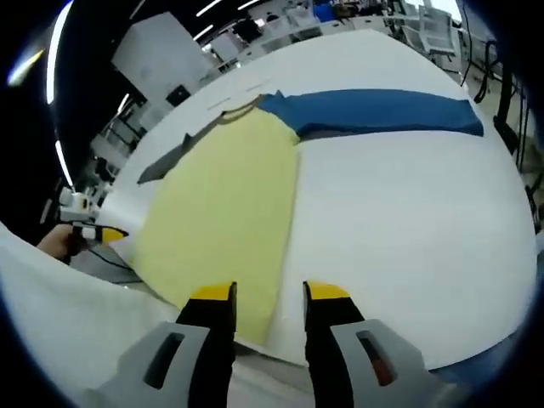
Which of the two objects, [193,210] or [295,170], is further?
[193,210]

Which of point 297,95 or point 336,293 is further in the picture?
point 297,95

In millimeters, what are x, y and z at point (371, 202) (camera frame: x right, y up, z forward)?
(92, 1, 145)

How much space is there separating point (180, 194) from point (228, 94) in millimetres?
448

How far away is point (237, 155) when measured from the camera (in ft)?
0.942

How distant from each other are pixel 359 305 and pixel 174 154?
570 millimetres

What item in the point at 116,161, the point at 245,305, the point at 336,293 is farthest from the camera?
the point at 116,161

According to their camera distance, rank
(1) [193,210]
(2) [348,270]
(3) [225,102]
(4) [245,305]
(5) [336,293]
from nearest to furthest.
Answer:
(5) [336,293] → (2) [348,270] → (4) [245,305] → (1) [193,210] → (3) [225,102]

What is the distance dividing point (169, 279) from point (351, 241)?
0.244 m

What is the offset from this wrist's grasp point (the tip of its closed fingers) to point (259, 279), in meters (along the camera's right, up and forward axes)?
(-0.021, -0.015, 0.032)

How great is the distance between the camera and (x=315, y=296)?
8.8cm

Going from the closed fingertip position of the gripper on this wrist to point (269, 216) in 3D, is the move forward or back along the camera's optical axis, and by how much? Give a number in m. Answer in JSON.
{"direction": "forward", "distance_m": 0.065}

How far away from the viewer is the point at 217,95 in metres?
0.649

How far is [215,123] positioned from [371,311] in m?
0.491

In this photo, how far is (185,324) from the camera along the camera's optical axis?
61mm

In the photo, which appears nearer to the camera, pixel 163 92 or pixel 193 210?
pixel 193 210

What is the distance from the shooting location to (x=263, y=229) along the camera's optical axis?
0.188 meters

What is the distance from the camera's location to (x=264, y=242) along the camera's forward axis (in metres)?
0.179

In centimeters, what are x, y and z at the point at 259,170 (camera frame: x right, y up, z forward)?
(-1.3, 4.5, 23.9)

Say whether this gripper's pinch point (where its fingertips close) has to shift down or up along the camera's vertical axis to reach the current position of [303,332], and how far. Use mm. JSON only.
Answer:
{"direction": "down", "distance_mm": 48}

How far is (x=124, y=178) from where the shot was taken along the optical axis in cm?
96.8

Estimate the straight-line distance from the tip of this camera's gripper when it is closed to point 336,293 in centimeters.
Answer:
4.8

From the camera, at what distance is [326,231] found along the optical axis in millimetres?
154

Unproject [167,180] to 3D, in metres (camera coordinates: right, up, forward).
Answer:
(-0.256, 0.059, 0.400)

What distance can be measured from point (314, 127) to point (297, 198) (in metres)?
0.110

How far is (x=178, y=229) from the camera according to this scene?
0.874ft

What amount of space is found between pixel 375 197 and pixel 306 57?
0.584 m
